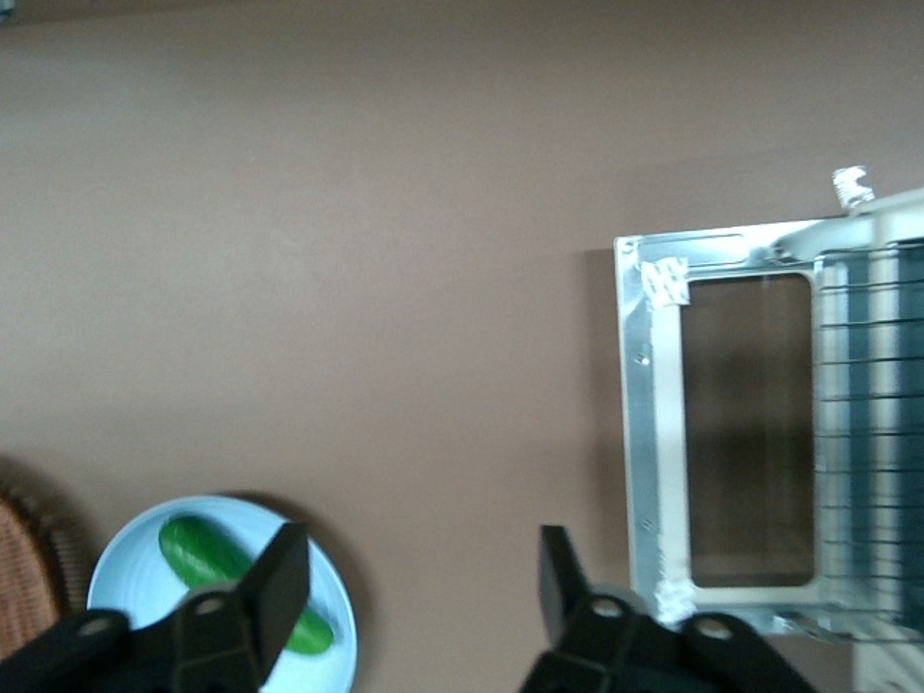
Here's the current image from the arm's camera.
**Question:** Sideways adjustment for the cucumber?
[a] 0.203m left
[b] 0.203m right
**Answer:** a

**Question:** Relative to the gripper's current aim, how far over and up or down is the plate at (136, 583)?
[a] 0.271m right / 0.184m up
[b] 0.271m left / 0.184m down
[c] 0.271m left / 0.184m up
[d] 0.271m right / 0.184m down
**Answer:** b

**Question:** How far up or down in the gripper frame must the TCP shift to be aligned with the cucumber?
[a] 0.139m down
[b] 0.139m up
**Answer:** a

